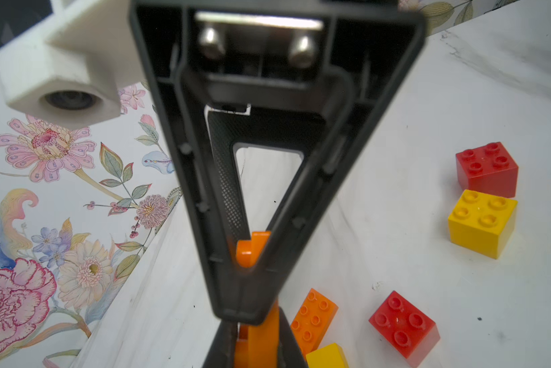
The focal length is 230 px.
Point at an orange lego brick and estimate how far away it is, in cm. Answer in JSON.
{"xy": [316, 313], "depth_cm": 23.4}
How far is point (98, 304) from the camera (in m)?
0.529
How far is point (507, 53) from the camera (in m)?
0.299
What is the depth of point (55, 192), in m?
0.481
